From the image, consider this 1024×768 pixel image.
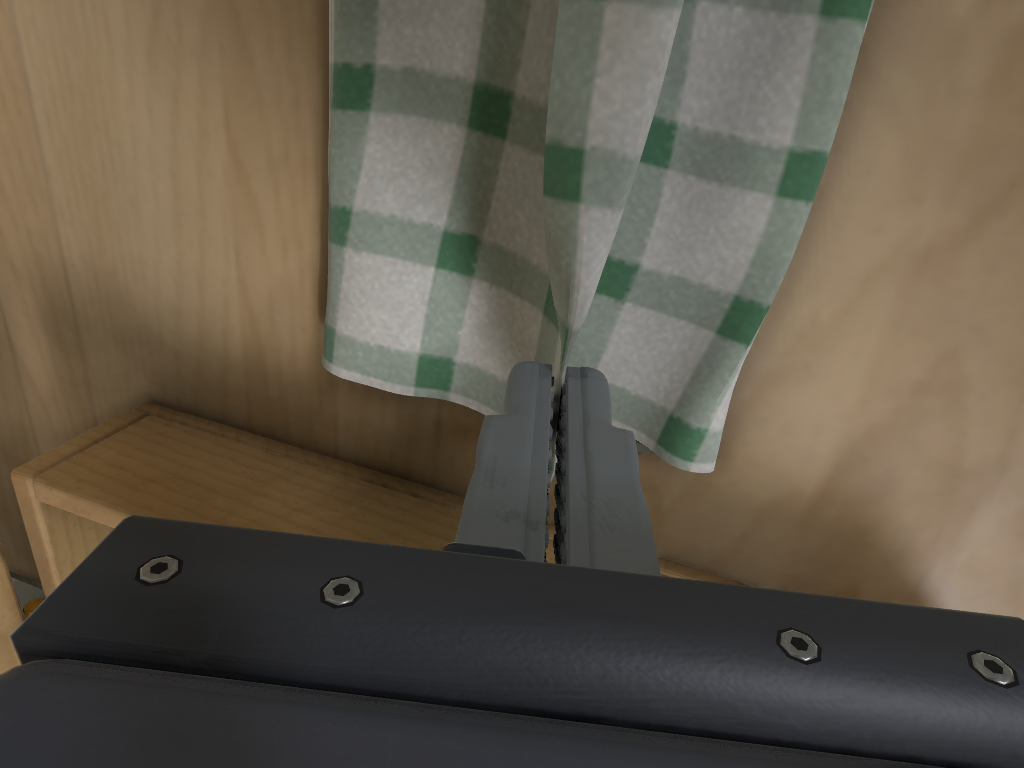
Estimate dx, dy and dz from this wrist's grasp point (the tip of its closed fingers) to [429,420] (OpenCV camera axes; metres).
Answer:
(-0.041, 0.010, 0.065)

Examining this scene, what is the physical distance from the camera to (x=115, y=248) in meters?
0.241

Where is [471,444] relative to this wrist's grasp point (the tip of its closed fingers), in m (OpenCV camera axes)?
(-0.026, 0.018, 0.063)

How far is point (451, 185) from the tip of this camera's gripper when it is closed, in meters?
0.070

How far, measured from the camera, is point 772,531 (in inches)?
8.02

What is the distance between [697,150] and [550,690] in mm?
143

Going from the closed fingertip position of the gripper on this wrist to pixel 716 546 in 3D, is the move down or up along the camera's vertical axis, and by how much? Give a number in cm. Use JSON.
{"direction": "down", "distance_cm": 5.1}

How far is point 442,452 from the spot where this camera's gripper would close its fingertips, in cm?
8.1

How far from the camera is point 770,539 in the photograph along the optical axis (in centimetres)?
20.5

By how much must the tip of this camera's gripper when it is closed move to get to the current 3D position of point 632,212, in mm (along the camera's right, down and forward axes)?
(22, -52, 12)

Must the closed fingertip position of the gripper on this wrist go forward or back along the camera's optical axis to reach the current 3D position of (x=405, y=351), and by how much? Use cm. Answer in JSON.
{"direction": "forward", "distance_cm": 3.6}

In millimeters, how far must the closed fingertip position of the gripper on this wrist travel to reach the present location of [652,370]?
41

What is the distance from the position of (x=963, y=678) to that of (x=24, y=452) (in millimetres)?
382

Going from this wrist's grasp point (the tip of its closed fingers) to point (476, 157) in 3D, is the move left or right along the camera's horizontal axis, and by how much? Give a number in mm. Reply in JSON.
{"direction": "left", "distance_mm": 21}

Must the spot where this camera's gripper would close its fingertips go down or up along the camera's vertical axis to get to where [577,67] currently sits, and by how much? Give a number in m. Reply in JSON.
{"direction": "up", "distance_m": 0.069}

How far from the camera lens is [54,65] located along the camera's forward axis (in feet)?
0.711

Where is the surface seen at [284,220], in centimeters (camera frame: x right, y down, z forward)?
(-7.8, -5.6, 21.3)

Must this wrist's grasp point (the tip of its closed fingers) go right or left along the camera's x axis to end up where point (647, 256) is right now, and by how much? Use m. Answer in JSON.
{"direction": "right", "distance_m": 0.027}

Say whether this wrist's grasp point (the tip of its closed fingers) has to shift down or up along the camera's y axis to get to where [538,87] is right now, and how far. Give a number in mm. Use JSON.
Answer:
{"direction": "up", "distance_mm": 81}

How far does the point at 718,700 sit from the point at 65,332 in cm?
30.1
